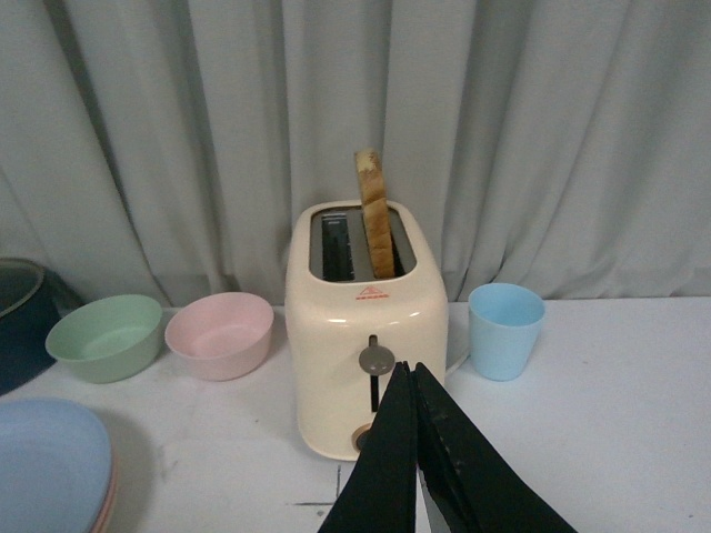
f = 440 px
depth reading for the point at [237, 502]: 36.0 centimeters
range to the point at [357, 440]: 35.8 centimeters
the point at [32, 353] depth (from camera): 48.5 centimeters
